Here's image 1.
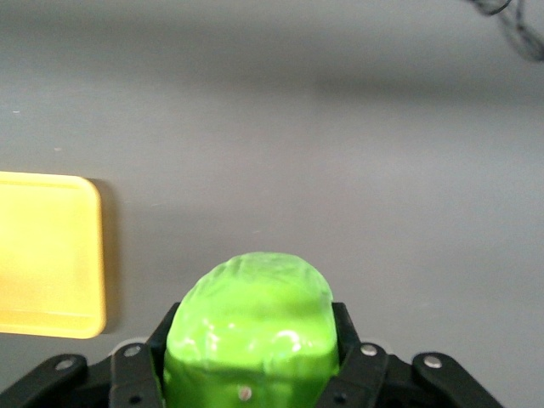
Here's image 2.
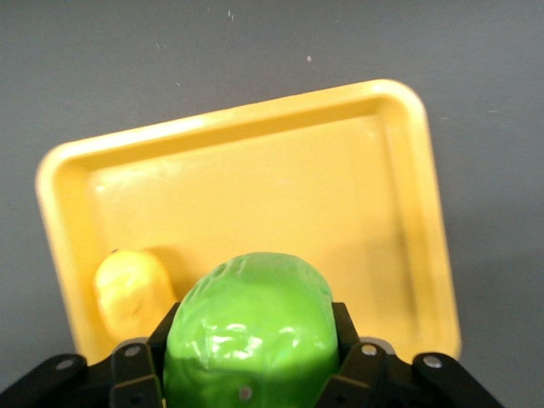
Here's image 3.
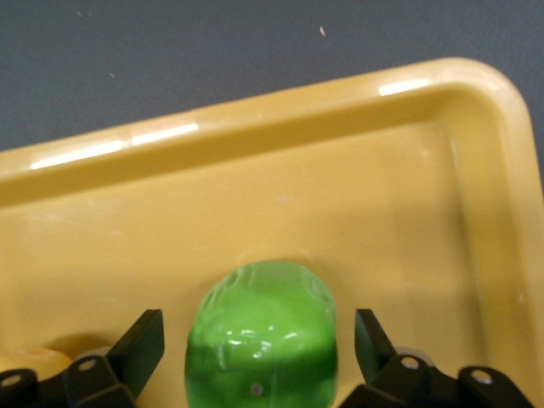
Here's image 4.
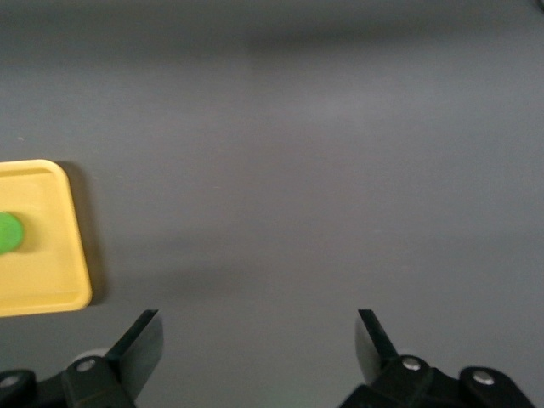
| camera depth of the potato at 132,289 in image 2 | 25.4 centimetres |
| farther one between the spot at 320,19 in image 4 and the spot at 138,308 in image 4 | The spot at 138,308 in image 4 |
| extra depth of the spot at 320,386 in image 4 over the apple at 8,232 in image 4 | 11.2 centimetres |
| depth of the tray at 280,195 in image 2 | 30.3 centimetres |
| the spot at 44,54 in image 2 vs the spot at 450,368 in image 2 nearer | The spot at 450,368 in image 2 |
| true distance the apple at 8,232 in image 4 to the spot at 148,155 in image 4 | 25.7 centimetres |
